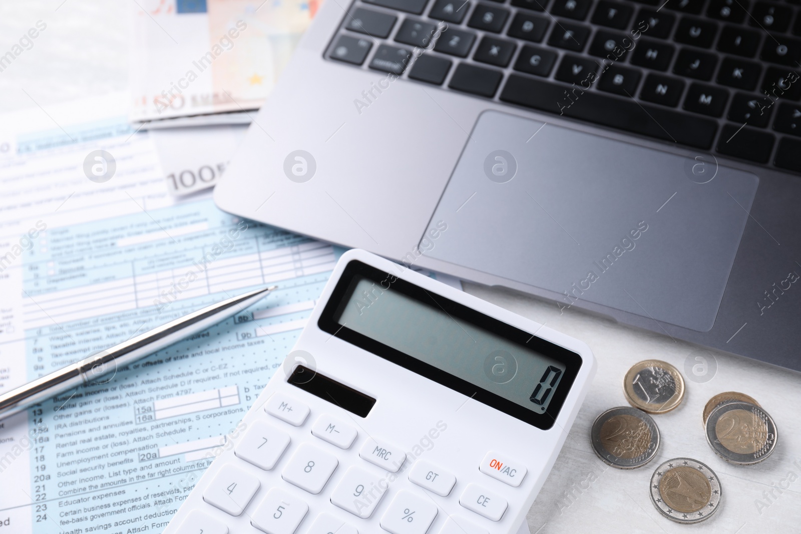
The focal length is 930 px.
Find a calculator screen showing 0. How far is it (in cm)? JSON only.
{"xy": [450, 344], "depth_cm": 33.4}
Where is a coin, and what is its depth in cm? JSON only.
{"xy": [686, 490], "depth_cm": 33.4}
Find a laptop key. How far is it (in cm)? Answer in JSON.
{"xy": [611, 112], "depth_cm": 38.5}
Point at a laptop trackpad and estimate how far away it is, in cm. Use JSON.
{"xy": [596, 219], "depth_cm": 36.6}
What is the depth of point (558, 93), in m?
0.391
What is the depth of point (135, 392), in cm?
36.9
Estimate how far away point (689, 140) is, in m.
0.375
